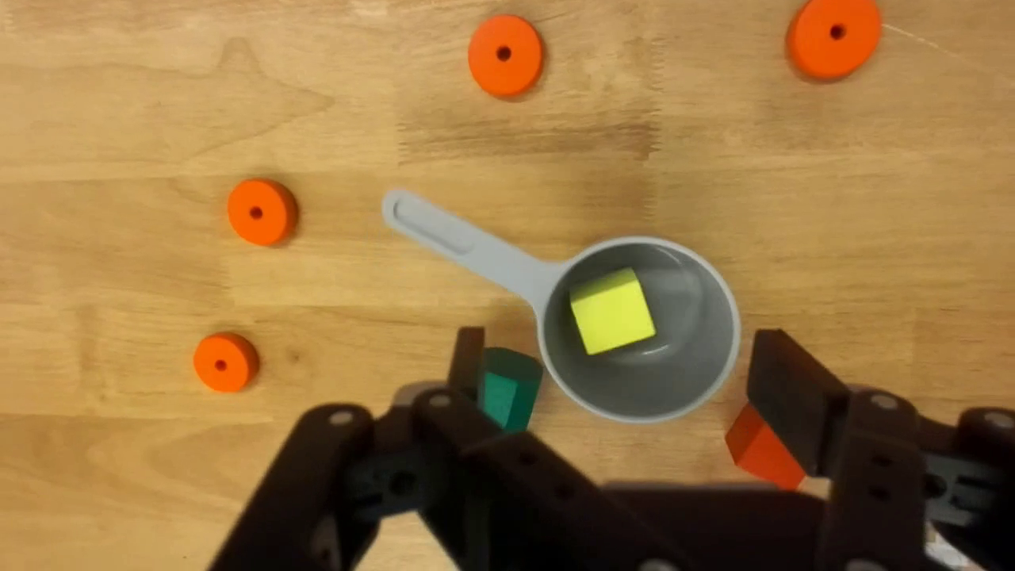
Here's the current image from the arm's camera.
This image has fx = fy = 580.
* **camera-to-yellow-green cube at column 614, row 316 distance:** 11.0 inches.
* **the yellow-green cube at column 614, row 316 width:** 1.4 inches.
